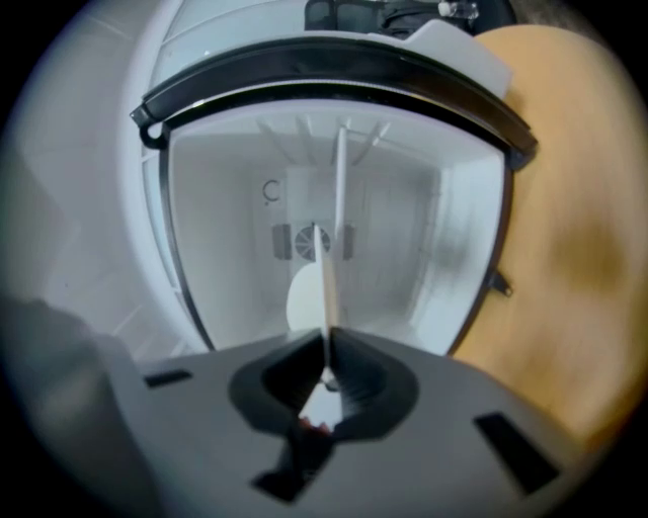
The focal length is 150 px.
Question: The surface at (360, 202) to the surface at (262, 130), how far in millimetres? Number only.
Answer: 237

Question: Which lies at the greater depth: the surface at (262, 130) or the surface at (203, 227)?
Answer: surface at (203, 227)

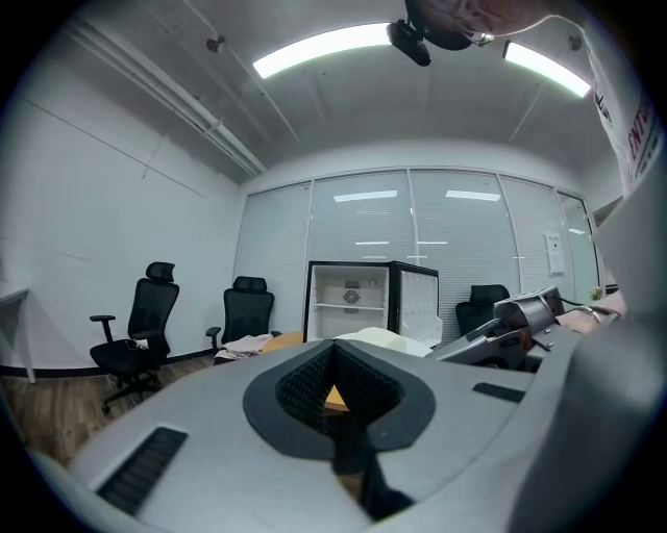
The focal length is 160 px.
Question: The surface at (197, 252) to the surface at (357, 255), how far in millimetres? Number only.
Answer: 1863

Question: Which lies at the greater depth: the surface at (237, 183) or the surface at (359, 309)?
Answer: surface at (237, 183)

